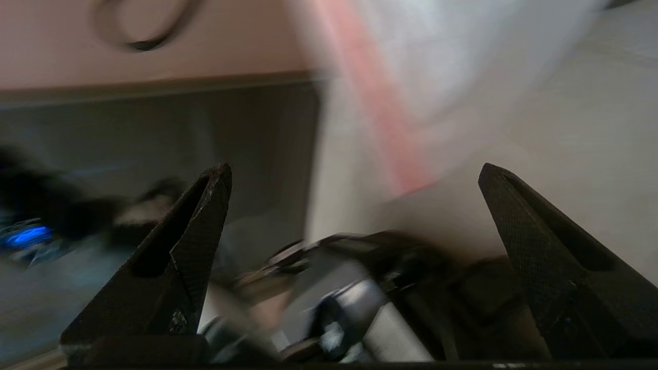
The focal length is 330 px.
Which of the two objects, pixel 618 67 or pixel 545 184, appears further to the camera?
pixel 545 184

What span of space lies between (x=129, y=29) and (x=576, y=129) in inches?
25.91

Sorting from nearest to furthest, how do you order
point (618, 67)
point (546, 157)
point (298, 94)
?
point (618, 67)
point (546, 157)
point (298, 94)

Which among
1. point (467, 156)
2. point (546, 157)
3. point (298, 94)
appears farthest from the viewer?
point (298, 94)

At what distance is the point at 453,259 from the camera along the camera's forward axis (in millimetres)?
608

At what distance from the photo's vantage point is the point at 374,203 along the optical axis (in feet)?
2.538

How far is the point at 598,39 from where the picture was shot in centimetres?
36.3

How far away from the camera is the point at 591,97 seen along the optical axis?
0.381 meters

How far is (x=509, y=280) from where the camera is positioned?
43.9cm

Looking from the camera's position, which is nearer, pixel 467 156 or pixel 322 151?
pixel 467 156

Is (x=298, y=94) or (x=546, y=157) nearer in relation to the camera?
(x=546, y=157)

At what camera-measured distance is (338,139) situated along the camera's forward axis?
2.779ft

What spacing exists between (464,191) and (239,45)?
0.491 meters

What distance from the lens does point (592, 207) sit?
0.402 meters

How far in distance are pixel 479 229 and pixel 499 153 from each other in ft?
0.436

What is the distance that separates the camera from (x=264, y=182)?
0.982m

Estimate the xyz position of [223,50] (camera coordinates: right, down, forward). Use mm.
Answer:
(-199, -257, 616)

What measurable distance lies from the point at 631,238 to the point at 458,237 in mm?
245

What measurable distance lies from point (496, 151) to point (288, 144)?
0.562 meters

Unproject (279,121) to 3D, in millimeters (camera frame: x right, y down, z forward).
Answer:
(-136, -176, 889)

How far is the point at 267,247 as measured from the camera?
1.136m

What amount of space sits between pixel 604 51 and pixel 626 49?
19mm

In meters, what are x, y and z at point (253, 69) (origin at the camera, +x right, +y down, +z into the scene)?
(-0.153, -0.237, 0.663)
